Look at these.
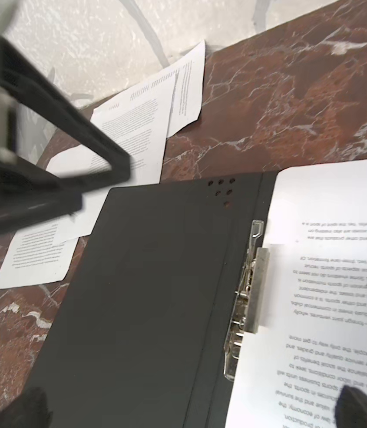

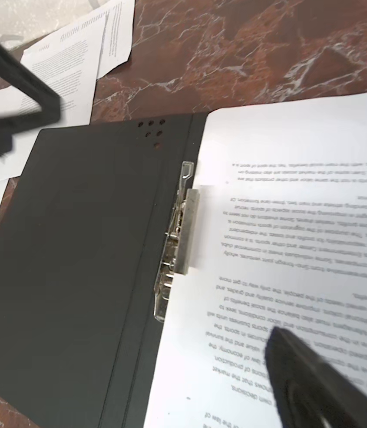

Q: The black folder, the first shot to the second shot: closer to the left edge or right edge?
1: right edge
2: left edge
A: 2
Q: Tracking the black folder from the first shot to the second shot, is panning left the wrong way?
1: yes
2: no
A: 2
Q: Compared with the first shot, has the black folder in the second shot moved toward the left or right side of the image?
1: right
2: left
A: 2
